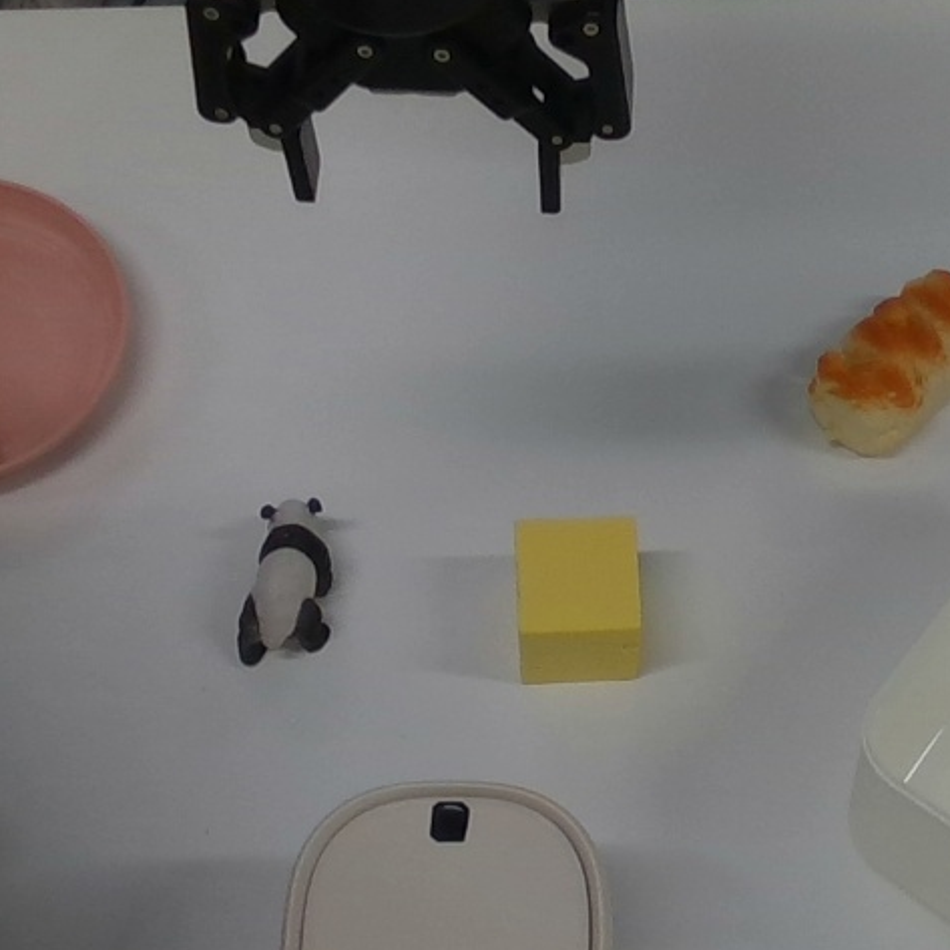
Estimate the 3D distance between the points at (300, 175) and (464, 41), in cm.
10.0
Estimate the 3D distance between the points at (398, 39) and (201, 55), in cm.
6.9
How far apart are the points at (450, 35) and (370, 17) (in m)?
0.046
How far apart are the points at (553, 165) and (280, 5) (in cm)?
11.7
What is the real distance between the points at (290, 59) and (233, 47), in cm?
2.8
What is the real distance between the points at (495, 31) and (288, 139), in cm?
9.8
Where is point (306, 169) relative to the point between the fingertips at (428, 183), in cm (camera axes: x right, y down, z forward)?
-4.4, -0.1, -1.6
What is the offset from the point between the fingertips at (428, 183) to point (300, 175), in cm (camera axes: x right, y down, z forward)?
-4.6, 0.1, -1.7
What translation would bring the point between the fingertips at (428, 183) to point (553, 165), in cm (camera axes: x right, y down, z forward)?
4.8, -0.1, -2.3
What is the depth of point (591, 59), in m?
0.600
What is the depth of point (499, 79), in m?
0.609
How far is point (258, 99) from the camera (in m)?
0.636
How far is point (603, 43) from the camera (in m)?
0.593
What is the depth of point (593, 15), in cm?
58.3
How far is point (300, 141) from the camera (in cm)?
65.4
